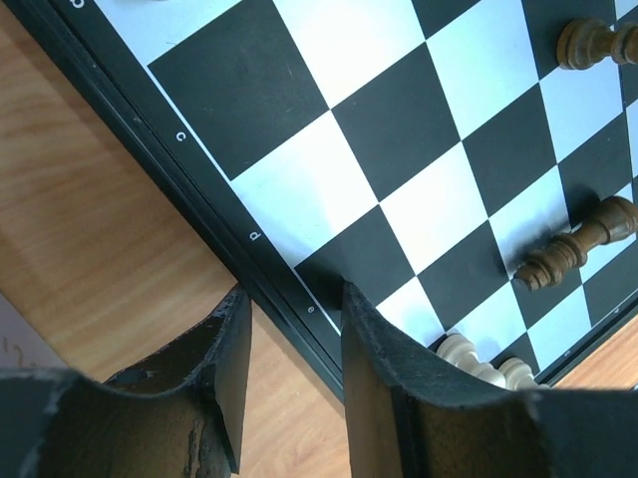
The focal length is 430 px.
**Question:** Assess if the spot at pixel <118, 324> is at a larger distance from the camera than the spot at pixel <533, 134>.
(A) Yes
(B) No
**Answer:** B

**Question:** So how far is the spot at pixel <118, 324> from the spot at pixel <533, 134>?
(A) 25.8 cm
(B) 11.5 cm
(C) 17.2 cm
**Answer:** C

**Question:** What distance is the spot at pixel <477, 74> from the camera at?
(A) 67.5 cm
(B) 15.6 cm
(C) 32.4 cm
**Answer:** B

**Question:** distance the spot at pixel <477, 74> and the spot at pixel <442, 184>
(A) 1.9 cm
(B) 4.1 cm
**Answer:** B

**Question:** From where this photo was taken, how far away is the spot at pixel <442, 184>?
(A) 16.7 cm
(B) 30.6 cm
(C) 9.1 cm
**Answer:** A

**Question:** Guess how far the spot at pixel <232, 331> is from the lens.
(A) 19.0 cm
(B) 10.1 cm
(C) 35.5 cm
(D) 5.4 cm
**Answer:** B

